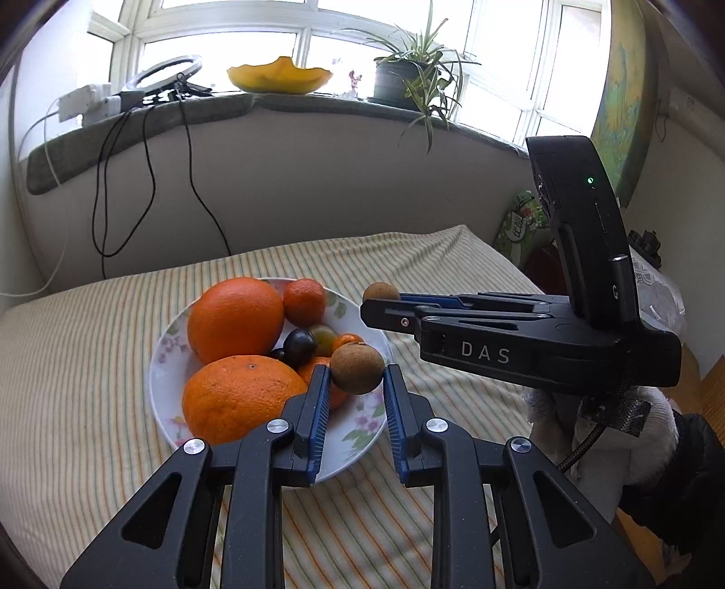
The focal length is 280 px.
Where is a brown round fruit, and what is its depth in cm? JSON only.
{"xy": [356, 364], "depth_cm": 11.2}
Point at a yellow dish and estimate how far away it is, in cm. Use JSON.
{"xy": [280, 76], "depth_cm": 30.4}
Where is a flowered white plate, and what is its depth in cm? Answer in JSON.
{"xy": [356, 424], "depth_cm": 16.5}
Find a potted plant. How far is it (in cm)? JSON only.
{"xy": [413, 78], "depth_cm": 35.4}
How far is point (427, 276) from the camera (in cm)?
34.5
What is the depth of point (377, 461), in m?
0.17
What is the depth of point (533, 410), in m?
0.11
